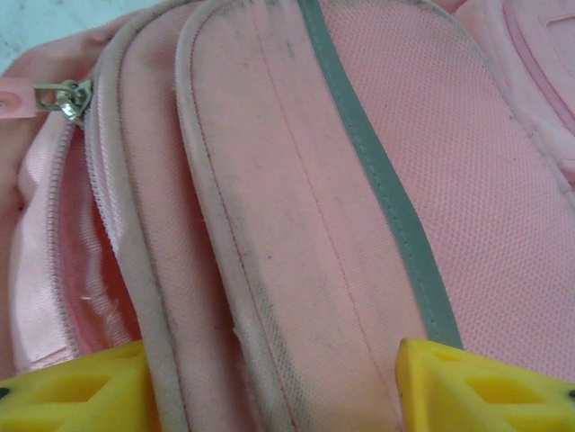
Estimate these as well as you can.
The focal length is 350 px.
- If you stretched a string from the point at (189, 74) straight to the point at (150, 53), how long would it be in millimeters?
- 19 mm
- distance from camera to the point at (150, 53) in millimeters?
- 107 mm
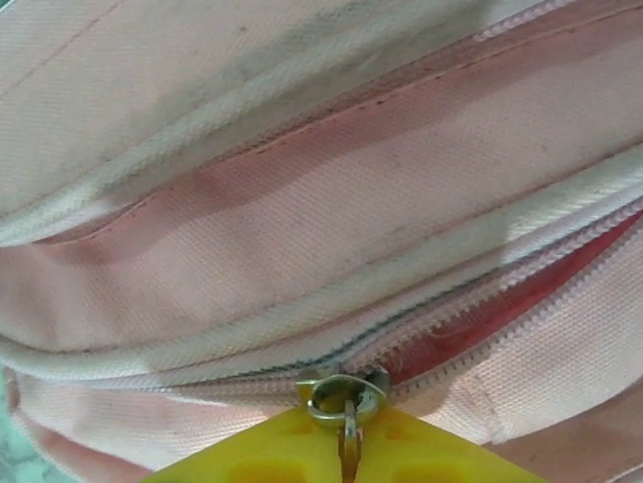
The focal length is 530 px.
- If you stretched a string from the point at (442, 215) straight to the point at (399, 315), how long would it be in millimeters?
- 25 mm
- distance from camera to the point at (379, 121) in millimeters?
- 127 mm
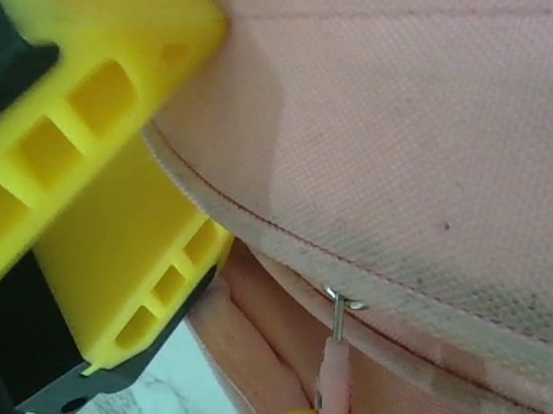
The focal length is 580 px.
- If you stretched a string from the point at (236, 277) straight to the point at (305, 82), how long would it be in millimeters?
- 71 mm
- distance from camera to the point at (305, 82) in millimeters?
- 91 mm
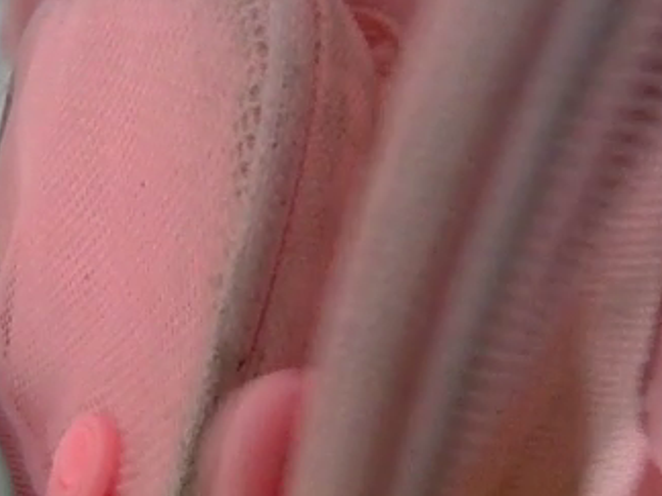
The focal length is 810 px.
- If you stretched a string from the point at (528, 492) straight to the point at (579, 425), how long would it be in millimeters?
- 11 mm
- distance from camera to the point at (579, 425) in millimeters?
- 103 mm
